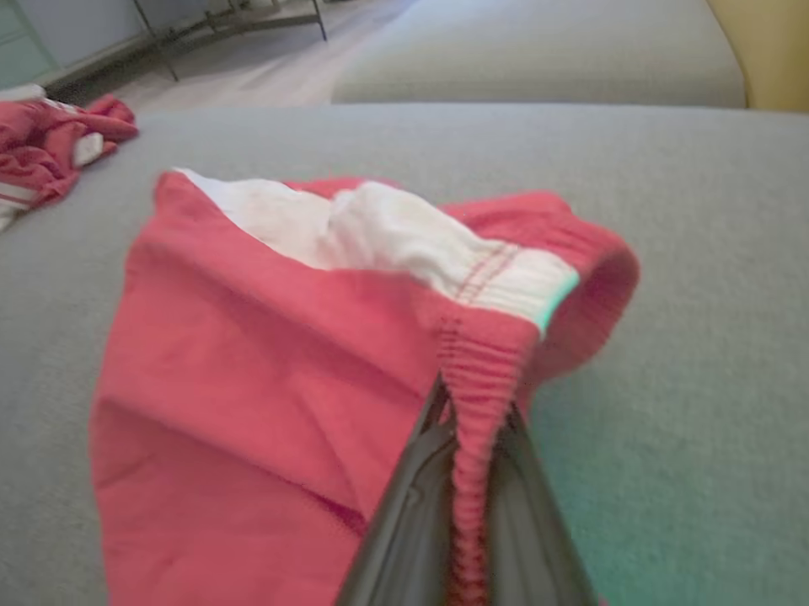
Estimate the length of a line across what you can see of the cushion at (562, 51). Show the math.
Actual size: about 50.0 cm
Edges: (363, 49), (732, 54)
Apparent size = sqrt((732 - 363)^2 + (54 - 49)^2) = 369 px
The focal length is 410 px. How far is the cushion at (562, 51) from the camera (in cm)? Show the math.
Depth = focal length * actual size / apparent size = 410 * 50.0 / 369 = 55.6 cm
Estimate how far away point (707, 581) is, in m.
0.12
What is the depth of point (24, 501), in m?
0.17
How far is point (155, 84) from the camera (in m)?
1.87
